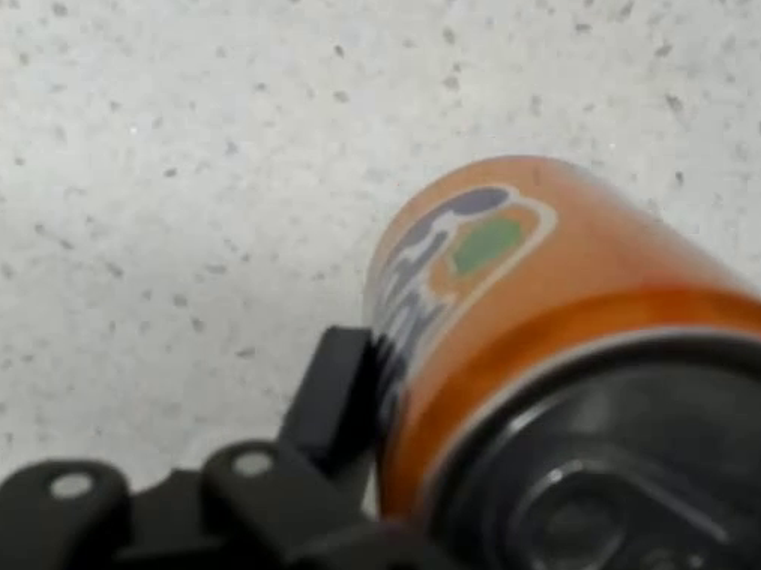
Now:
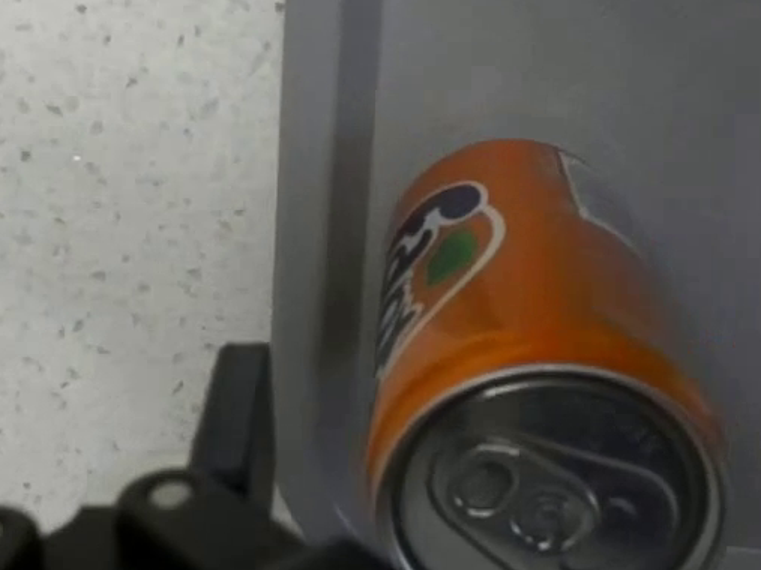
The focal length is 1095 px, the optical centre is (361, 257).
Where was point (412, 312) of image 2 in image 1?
moved
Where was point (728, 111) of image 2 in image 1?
out of view
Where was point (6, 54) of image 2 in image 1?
out of view
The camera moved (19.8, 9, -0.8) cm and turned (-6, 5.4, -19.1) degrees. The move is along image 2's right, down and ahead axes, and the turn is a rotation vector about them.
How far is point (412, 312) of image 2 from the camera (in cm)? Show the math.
Match in image 1: it moved, so can't triangulate
Depth by eye ≈ 19.1 cm
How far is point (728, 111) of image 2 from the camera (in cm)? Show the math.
Match in image 1: out of view, so can't triangulate
Depth by eye ≈ 24.6 cm
